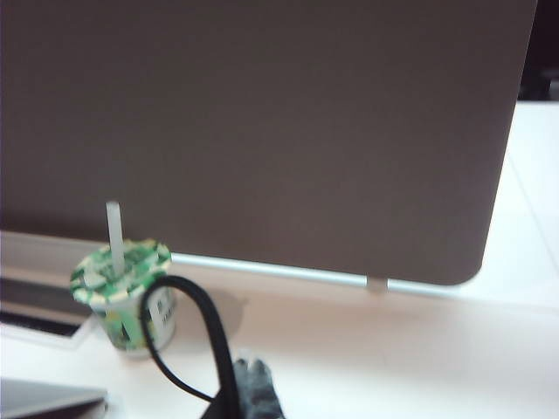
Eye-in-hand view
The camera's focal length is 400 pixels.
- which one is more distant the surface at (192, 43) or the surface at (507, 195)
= surface at (507, 195)
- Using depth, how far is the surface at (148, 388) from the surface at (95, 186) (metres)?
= 0.243
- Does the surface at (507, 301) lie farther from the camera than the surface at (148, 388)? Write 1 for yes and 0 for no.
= 1
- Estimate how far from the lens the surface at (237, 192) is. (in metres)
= 0.427
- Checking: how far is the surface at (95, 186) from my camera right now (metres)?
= 0.481
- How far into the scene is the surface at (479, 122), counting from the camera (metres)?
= 0.325
